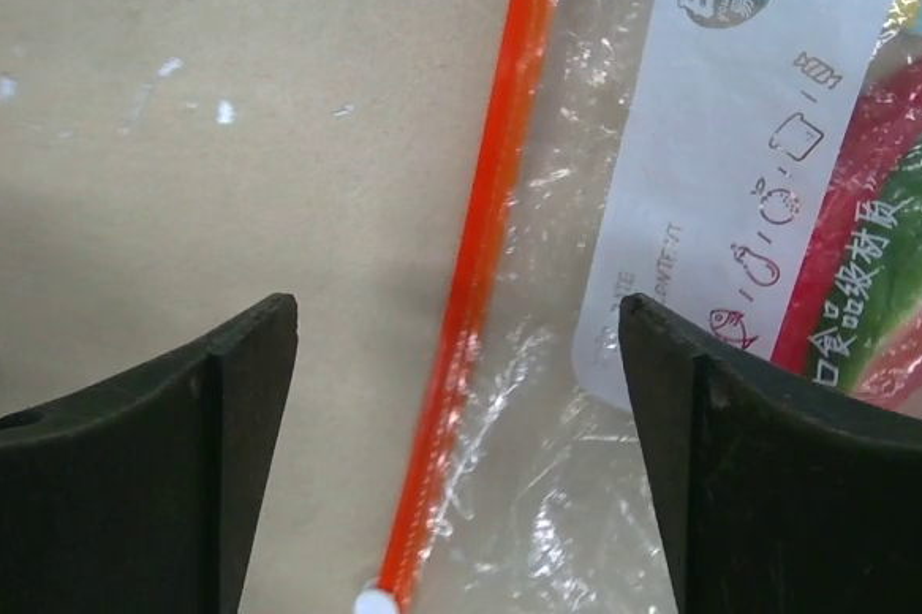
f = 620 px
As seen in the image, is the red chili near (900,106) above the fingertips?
Yes.
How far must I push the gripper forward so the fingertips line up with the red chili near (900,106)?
Roughly 55 mm.
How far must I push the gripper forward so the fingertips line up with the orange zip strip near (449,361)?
Roughly 14 mm.
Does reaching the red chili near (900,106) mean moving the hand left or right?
Right.
